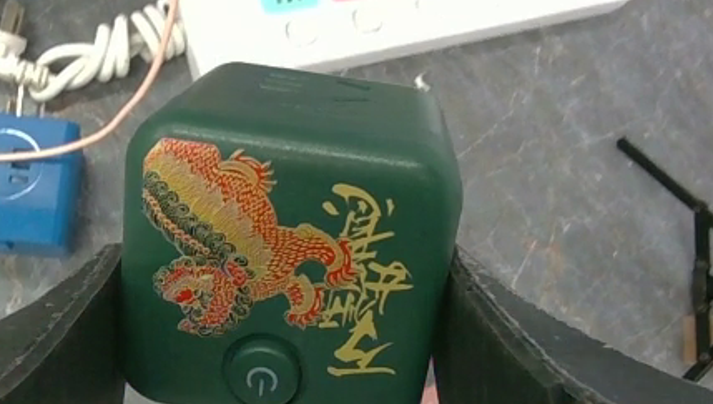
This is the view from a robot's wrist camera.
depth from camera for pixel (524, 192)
18.3 in, roughly.
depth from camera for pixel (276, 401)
5.0 in, roughly.
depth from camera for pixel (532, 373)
3.4 in, roughly.
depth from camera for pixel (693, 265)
19.2 in, roughly.
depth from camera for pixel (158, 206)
4.6 in, roughly.
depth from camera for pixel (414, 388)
5.0 in, roughly.
